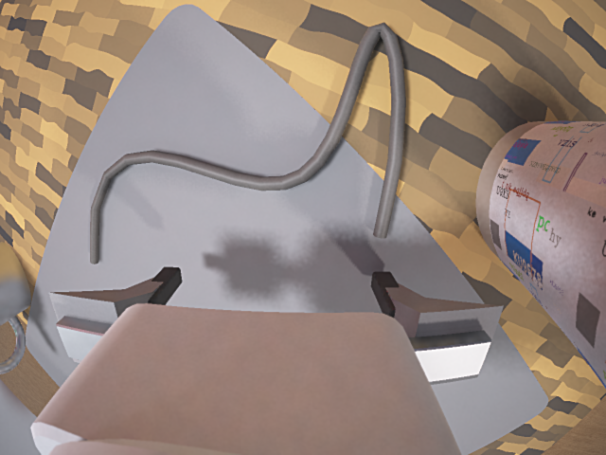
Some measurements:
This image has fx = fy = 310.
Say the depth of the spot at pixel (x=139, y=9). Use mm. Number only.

111

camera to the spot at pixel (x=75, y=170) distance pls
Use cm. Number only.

14.4

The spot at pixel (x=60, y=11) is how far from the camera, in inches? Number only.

4.6

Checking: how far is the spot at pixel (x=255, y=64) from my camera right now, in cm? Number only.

11.2

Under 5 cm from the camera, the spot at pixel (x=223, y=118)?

no

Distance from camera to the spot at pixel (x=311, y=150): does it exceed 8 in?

no

